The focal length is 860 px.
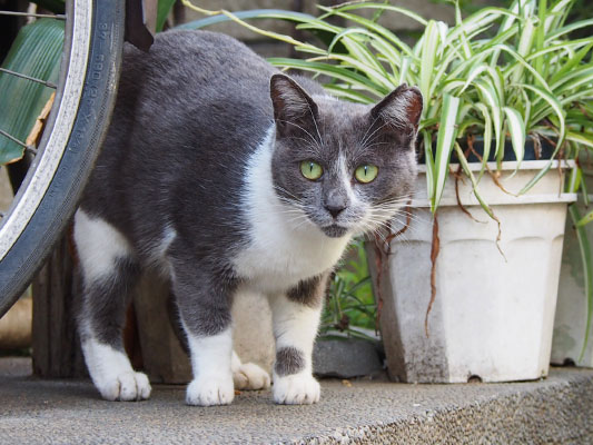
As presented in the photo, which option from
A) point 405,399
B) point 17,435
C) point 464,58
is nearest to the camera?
point 17,435

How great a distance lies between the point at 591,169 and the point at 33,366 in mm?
1679

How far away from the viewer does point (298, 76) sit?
7.50 feet

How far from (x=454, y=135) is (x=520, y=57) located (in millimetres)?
275

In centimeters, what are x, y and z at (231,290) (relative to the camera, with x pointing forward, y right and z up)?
(193, -14, -15)

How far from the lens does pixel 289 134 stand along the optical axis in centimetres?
184

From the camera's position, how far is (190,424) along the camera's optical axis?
152 cm

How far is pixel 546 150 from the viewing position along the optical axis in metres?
2.29

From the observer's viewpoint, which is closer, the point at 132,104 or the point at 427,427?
the point at 427,427

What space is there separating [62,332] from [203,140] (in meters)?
0.79

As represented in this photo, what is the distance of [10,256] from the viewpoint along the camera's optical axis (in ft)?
4.83

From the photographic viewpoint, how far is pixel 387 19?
4223 millimetres

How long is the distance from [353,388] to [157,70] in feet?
3.03

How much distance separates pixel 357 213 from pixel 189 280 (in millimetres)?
411

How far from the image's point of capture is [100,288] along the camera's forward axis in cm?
208

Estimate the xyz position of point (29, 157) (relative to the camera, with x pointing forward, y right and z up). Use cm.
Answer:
(233, -72, 18)

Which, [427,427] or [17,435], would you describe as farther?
[427,427]

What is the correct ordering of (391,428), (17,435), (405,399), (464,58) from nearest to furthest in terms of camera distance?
(17,435), (391,428), (405,399), (464,58)

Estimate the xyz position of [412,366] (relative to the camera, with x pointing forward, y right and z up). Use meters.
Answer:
(2.24, 0.30, -0.37)

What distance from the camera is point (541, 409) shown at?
2158mm

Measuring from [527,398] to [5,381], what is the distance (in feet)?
4.44

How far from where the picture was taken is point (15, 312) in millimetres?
2939
